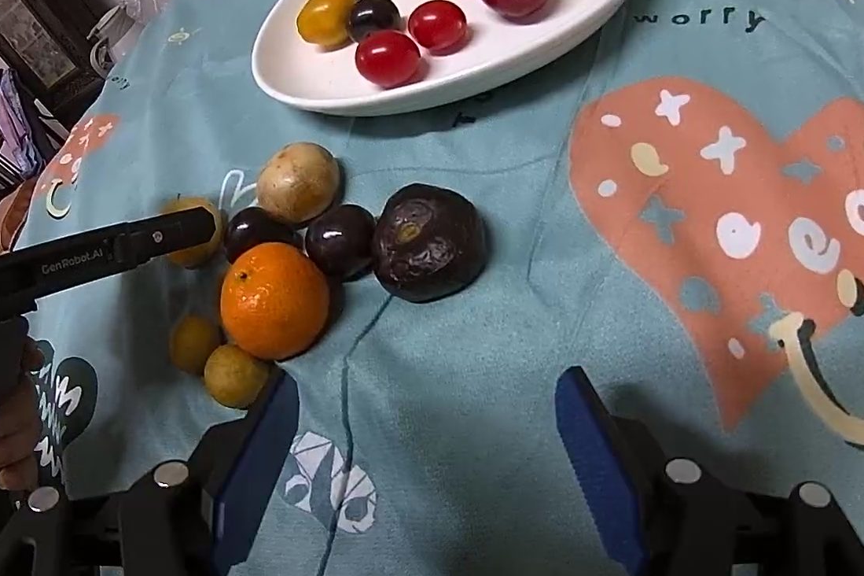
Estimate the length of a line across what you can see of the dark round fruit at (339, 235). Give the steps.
True span ≈ 3.0 cm
Endpoints: (335, 278), (342, 204)
Span in pixels = √((342 - 335)² + (278 - 204)²) = 74 px
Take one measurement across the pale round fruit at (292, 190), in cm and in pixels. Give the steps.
True span ≈ 4.0 cm
Endpoints: (270, 215), (328, 151)
Span in pixels = √((328 - 270)² + (215 - 151)²) = 86 px
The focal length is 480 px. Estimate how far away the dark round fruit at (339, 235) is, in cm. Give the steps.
Distance from the camera = focal length × true span / span in pixels = 480 × 3.0 / 74 = 19.5 cm
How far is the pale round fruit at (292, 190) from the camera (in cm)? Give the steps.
Distance from the camera = focal length × true span / span in pixels = 480 × 4.0 / 86 = 22.3 cm
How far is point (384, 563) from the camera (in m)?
0.138
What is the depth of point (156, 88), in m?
0.399
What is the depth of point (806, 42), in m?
0.155
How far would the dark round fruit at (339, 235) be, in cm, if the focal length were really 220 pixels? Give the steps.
Distance from the camera = focal length × true span / span in pixels = 220 × 3.0 / 74 = 8.9 cm
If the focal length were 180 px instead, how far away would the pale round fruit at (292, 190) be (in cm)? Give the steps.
Distance from the camera = focal length × true span / span in pixels = 180 × 4.0 / 86 = 8.4 cm
